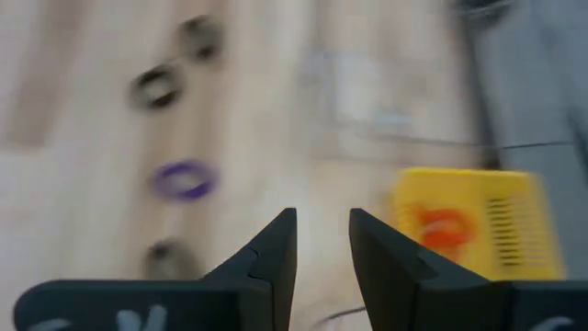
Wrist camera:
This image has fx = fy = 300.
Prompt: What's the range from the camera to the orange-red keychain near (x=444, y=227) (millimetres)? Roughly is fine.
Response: 328

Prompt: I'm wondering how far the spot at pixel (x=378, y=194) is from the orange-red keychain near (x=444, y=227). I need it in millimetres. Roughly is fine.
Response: 80

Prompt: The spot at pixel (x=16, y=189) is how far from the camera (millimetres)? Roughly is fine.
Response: 273

